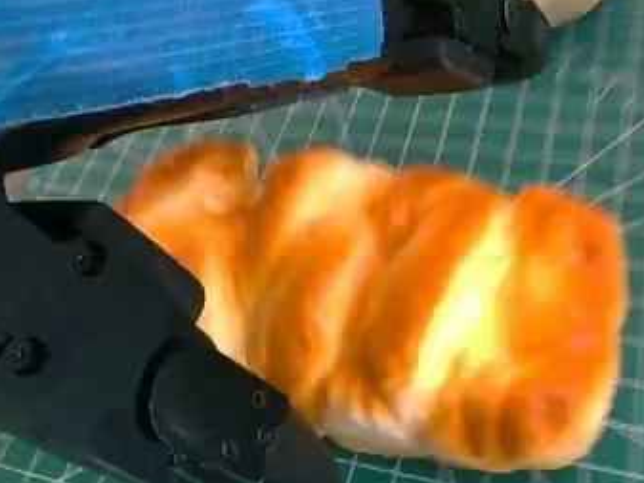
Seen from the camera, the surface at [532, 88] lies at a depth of 20.7 centimeters.
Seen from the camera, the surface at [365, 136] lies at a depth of 21.4 centimeters.
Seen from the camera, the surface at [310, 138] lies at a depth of 21.9 centimeters.
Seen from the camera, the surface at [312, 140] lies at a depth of 21.8 centimeters.
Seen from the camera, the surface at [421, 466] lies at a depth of 16.3 centimeters.
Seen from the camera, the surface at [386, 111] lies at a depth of 21.7 centimeters.
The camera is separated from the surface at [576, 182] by 18.8 centimeters.
